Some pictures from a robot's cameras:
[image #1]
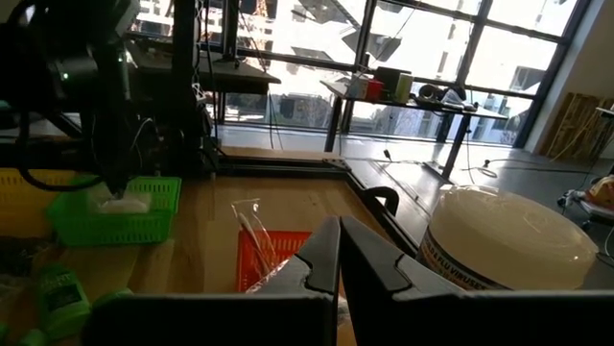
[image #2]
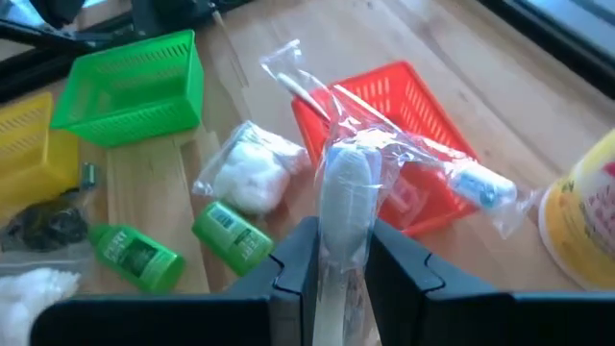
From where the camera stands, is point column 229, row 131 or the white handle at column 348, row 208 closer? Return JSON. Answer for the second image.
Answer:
{"result": "white handle at column 348, row 208"}
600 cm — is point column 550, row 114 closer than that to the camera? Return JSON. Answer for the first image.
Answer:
{"result": true}
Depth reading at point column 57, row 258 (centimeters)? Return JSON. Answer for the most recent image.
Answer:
{"result_cm": 28}
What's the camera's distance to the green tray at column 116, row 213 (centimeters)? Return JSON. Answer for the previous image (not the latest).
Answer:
{"result_cm": 41}
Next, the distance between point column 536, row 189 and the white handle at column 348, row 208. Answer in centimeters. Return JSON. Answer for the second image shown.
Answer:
{"result_cm": 25}
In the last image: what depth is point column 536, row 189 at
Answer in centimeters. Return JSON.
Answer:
{"result_cm": 26}
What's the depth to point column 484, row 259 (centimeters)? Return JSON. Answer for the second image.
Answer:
{"result_cm": 24}
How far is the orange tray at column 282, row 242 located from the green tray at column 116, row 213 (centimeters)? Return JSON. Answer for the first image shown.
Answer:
{"result_cm": 22}
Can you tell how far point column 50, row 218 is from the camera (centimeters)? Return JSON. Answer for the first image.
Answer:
{"result_cm": 37}
